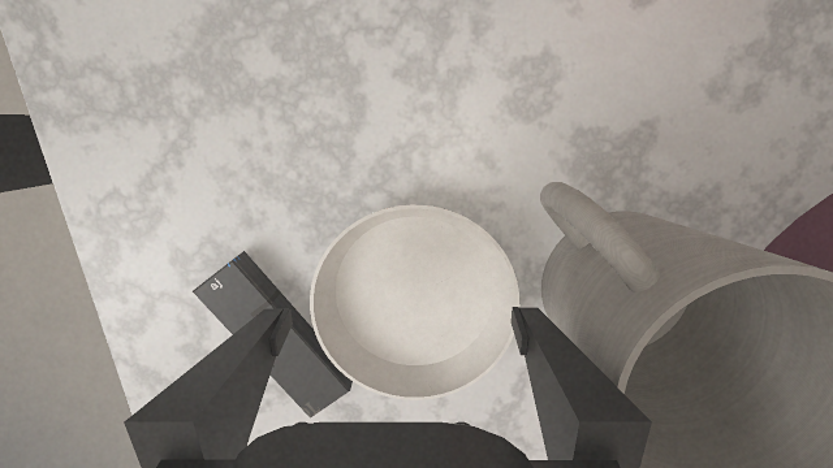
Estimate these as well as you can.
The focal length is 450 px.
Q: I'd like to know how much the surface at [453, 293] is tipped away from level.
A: 0°.
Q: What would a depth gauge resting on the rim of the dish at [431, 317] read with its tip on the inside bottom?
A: 0.017 m.
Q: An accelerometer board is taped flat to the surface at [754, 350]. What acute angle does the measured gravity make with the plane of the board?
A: 3°.
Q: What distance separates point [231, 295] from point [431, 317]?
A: 0.094 m.
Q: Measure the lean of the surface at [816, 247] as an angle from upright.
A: 0°.
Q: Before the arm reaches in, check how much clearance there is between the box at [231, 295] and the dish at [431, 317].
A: 0.006 m.
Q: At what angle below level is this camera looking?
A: 76°.
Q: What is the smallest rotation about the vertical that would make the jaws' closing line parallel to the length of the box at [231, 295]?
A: 54°.
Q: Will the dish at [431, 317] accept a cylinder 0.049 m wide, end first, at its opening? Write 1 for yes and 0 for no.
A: 1
